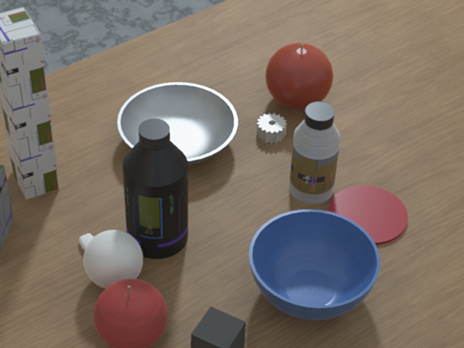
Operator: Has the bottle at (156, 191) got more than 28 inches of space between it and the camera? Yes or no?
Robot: yes
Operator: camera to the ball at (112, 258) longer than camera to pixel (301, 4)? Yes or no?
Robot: no
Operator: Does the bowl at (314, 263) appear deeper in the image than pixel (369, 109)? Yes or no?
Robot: no
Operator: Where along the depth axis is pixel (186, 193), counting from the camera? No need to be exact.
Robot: 41 inches
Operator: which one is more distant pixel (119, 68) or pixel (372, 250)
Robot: pixel (119, 68)
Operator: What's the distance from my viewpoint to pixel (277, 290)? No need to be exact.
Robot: 41 inches
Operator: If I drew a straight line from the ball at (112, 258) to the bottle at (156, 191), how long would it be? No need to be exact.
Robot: 3 inches
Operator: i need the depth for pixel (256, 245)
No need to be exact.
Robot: 40 inches
